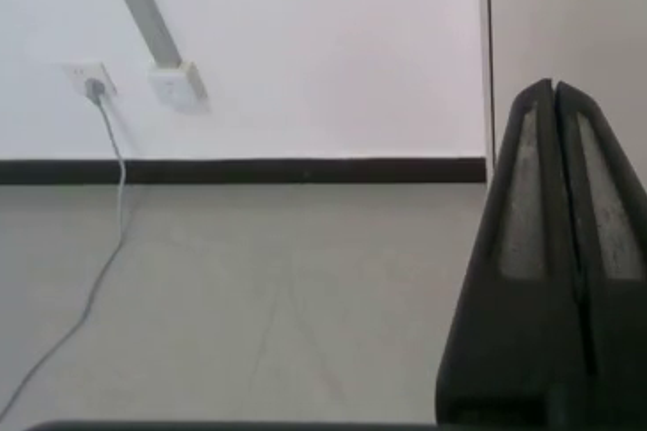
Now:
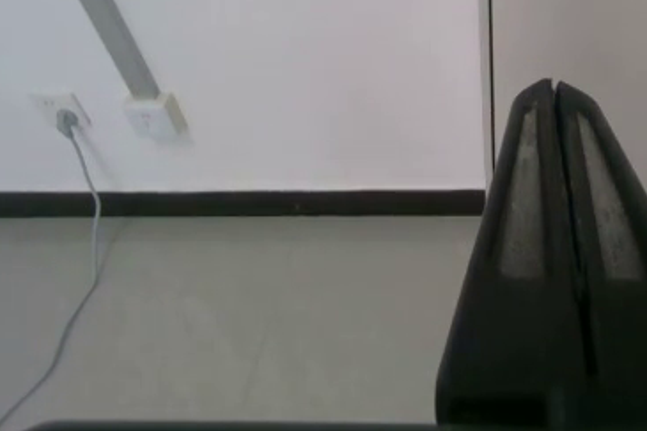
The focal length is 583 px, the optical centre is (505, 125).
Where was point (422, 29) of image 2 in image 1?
[427, 0]
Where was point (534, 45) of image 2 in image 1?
out of view
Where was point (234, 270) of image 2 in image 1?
[250, 232]
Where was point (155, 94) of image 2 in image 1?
[177, 63]
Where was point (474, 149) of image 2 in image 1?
[473, 116]
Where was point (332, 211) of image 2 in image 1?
[341, 179]
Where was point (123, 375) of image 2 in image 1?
[148, 325]
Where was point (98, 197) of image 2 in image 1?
[123, 165]
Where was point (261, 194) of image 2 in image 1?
[275, 161]
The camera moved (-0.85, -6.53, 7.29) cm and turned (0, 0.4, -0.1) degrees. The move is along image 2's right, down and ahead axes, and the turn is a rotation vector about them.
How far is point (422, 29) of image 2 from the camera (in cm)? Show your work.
In image 1: (427, 0)
Lens distortion: small
With the camera's turn undone = (427, 0) rotated by (0, -0.4, 0.1) degrees = (423, 0)
Shift in y = 0 - 29 = -29 px
Pixels from centre = 0 - 125 = -125 px
Depth = (focal length × move down - pixels from centre × move ahead) / shift = (583 × (-6.53) - (-125) × 7.29) / (-29) = (-3806.99 - (-911.25)) / (-29) = -2895.74 / (-29) = 99.9 cm
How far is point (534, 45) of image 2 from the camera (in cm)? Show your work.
In image 1: out of view, so can't triangulate
Estimated depth ≈ 64.0 cm
